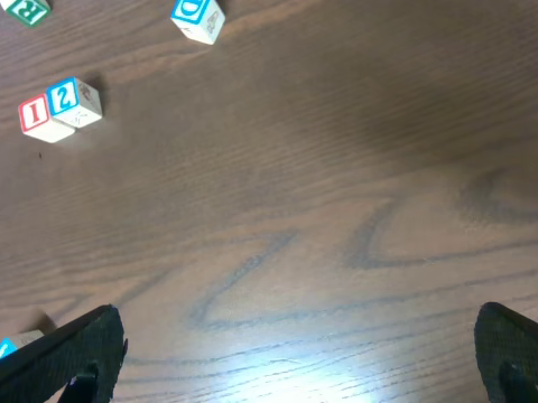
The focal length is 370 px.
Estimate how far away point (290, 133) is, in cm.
29.9
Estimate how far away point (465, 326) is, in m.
0.25
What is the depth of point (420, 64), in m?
0.28
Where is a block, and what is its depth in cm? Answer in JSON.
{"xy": [42, 127], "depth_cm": 31.9}
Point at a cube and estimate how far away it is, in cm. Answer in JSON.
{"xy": [74, 96], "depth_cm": 31.2}
